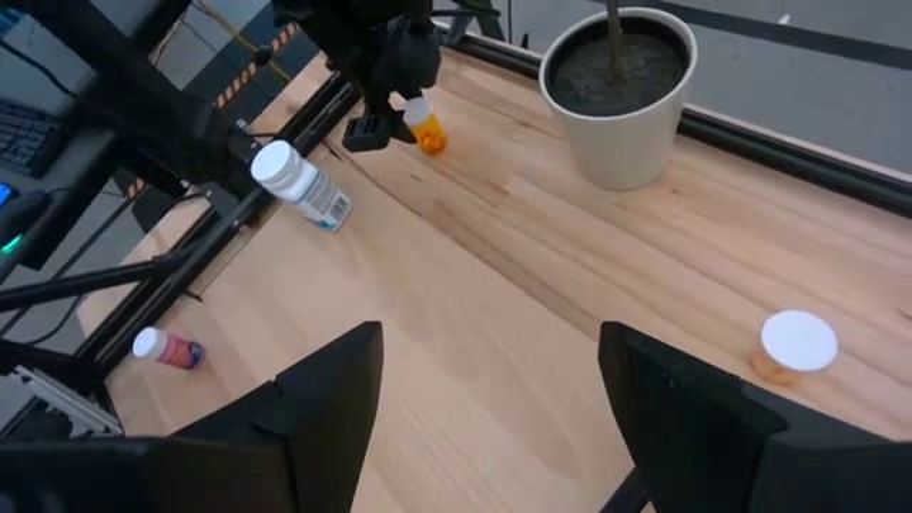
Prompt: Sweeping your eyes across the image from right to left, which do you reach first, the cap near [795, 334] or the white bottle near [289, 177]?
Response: The cap

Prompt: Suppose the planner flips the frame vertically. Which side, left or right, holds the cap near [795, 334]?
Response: Right

